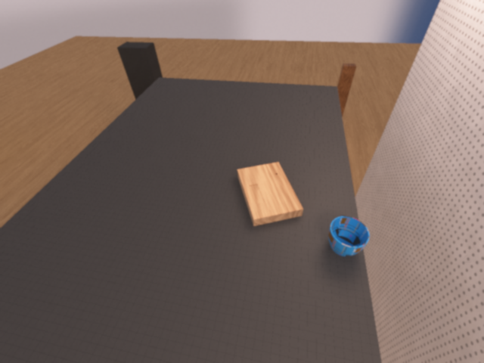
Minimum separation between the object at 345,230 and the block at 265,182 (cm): 7.9
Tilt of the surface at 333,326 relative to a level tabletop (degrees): 0
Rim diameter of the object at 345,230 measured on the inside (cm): 7.4
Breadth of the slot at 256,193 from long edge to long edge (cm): 2.2
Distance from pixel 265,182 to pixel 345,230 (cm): 23.2
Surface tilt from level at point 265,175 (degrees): 0
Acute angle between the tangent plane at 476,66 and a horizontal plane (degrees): 90
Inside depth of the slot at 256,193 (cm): 0.3
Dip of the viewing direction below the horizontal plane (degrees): 45
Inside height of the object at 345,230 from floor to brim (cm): 5.7
